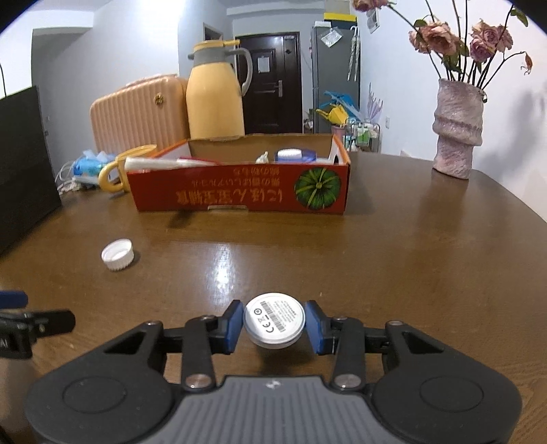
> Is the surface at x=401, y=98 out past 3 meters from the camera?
No.
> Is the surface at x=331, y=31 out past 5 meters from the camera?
No.
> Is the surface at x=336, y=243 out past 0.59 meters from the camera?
No.
